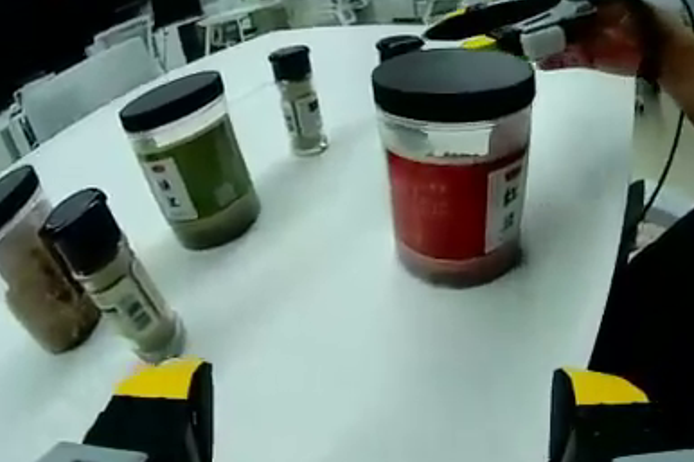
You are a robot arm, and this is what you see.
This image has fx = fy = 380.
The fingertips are 6.3 centimetres off the work surface.
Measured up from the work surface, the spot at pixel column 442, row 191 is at 7.0 centimetres.
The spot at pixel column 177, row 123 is 10.4 centimetres above the work surface.
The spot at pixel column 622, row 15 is 13.7 centimetres above the work surface.
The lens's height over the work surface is 17.5 centimetres.
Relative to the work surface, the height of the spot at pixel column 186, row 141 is 9.0 centimetres.
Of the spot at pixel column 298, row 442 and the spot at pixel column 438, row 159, the spot at pixel column 298, row 442 is lower.
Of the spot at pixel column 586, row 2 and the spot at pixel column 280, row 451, the spot at pixel column 280, row 451 is lower.
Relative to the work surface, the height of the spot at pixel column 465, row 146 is 9.4 centimetres.
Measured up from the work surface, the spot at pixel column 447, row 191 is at 7.0 centimetres.
